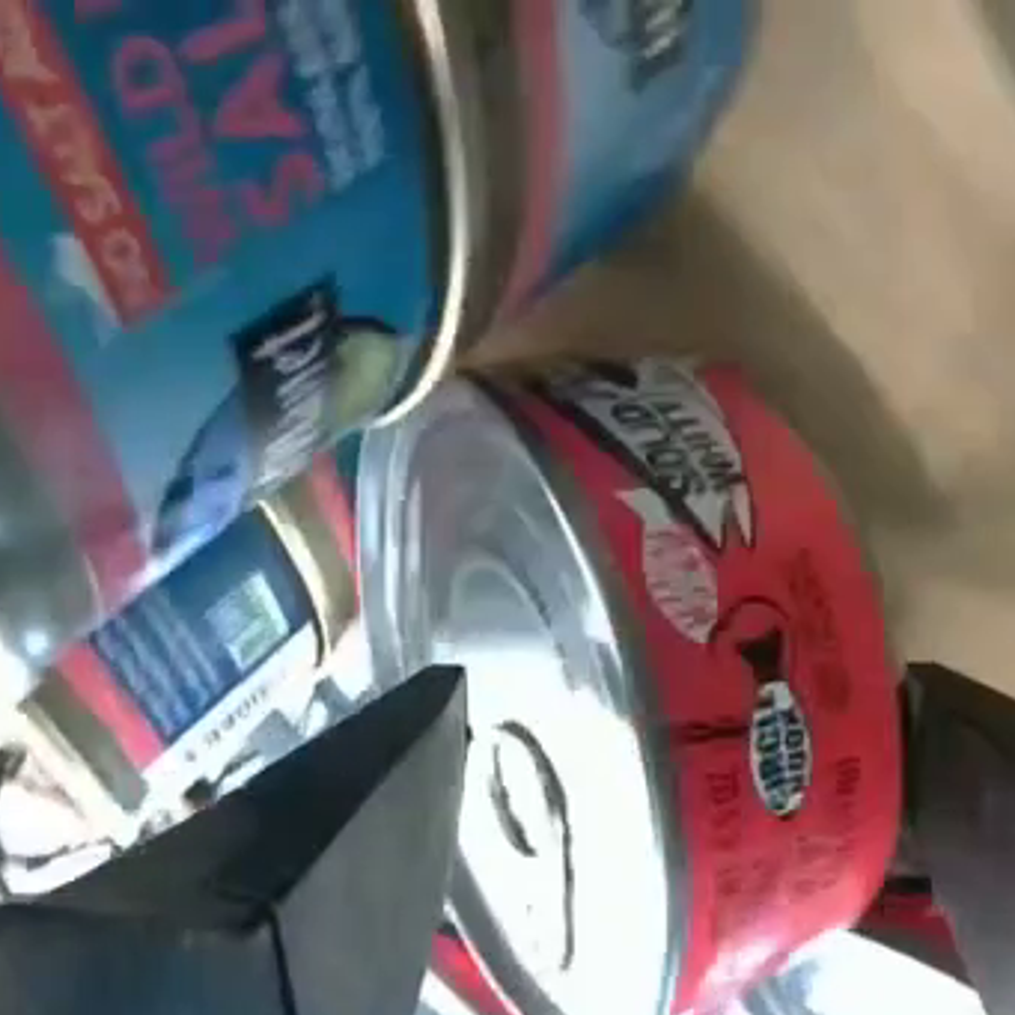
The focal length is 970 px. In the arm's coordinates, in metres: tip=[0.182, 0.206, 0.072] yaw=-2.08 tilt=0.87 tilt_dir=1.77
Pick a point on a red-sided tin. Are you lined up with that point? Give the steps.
Red-sided tin: at (733, 671)
Spot straight below the gripper: (694, 713)
Gap right in the image: about 0.005 m
Gap up in the image: about 0.015 m
Image right, in the arm's axes = (cos(yaw), sin(yaw)) = (cos(-2.08), sin(-2.08)) = (-0.487, -0.873)
Image up, in the arm's axes = (-sin(yaw), cos(yaw)) = (0.873, -0.487)
Move = gap right * image right + gap up * image up = 0.005 * (-0.487, -0.873) + 0.015 * (0.873, -0.487) = (0.011, -0.012) m
Goal = tip + move = (0.182, 0.206) + (0.011, -0.012) = (0.193, 0.194) m
Distance to move = sqrt(0.011^2 + (-0.012)^2) = 0.016 m
Lined up (within 0.02 m)? 0.016 < 0.02, so yes
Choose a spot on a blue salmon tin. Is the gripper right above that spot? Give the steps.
Blue salmon tin: at (331, 180)
Spot straight below the gripper: (694, 713)
Gap right in the image: about -0.024 m
Gap up in the image: about 0.063 m
Image right, in the arm's axes = (cos(yaw), sin(yaw)) = (cos(-2.08), sin(-2.08)) = (-0.487, -0.873)
Image up, in the arm's axes = (-sin(yaw), cos(yaw)) = (0.873, -0.487)
Move = gap right * image right + gap up * image up = -0.024 * (-0.487, -0.873) + 0.063 * (0.873, -0.487) = (0.067, -0.010) m
Goal = tip + move = (0.182, 0.206) + (0.067, -0.010) = (0.249, 0.196) m
Distance to move = sqrt(0.067^2 + (-0.010)^2) = 0.068 m
Lined up (within 0.02 m)? 0.068 >= 0.02, so no
